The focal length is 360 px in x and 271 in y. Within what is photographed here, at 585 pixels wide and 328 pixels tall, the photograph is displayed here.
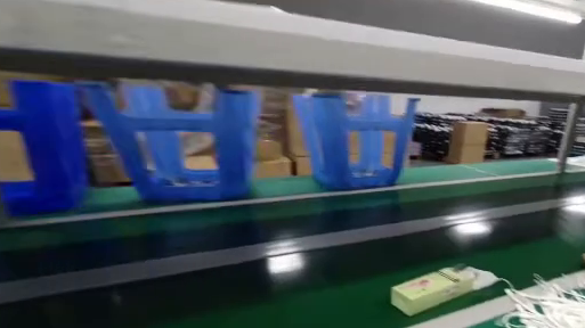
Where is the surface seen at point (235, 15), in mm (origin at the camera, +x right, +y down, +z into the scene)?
(-36, -148, 325)

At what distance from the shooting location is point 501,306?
0.489 meters

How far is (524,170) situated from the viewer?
1.498 meters

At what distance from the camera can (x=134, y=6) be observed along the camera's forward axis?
1.074ft

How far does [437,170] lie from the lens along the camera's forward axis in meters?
1.461

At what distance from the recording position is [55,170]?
1.260m

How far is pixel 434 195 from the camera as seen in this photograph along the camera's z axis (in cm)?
140.2

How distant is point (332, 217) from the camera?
4.720 ft

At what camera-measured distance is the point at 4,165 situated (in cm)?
119.6

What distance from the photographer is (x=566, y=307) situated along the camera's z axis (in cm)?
43.8
